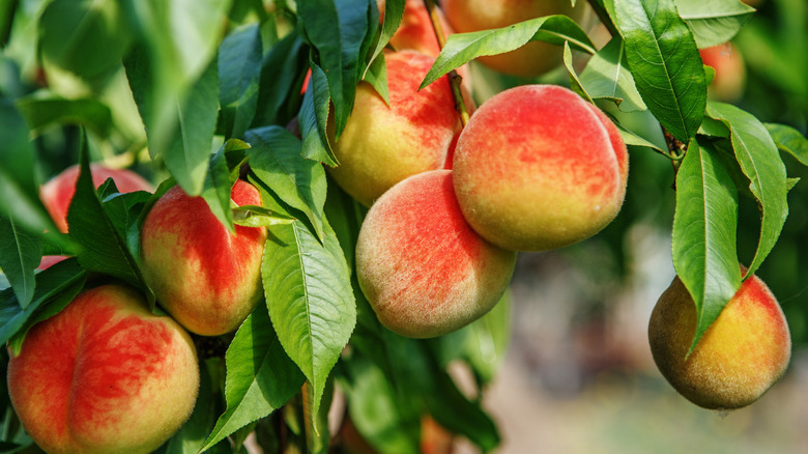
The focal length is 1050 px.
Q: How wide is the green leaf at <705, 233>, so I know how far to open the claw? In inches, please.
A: About 1.1 inches.
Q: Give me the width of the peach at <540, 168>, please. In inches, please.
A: About 2.8 inches.
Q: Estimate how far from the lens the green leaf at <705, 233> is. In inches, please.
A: About 17.7 inches.
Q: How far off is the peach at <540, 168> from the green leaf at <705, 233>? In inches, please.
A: About 3.0 inches.
